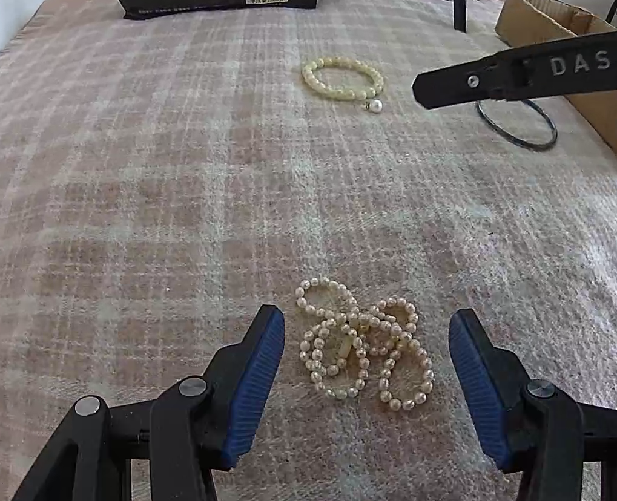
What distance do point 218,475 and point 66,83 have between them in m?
0.31

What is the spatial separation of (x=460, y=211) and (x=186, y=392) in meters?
0.16

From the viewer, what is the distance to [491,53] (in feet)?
1.02

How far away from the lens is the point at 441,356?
142 millimetres

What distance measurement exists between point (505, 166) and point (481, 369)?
6.70 inches

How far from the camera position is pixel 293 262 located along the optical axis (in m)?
0.17

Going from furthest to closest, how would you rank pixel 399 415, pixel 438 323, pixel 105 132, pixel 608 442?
pixel 105 132 → pixel 438 323 → pixel 399 415 → pixel 608 442

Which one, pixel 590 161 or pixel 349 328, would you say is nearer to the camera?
pixel 349 328

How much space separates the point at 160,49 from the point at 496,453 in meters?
0.35

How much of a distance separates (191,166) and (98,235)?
6.4 centimetres

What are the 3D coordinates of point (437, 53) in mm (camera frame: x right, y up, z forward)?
(115, 182, 295)

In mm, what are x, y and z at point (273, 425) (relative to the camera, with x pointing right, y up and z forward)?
(-15, -65, 128)

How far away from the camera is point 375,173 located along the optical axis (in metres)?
0.20

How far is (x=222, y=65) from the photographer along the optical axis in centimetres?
26.0

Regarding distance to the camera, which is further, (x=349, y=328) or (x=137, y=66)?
(x=137, y=66)

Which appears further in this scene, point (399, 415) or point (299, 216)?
point (299, 216)

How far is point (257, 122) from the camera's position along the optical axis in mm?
219

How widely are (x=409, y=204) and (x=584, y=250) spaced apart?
0.351 ft

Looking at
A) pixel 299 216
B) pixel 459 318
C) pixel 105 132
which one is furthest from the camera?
pixel 105 132

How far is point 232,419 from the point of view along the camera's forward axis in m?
0.07

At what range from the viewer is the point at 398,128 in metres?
0.22

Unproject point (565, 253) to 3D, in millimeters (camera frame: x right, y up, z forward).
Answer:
(139, -4, 169)

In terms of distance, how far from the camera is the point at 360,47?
0.29 meters
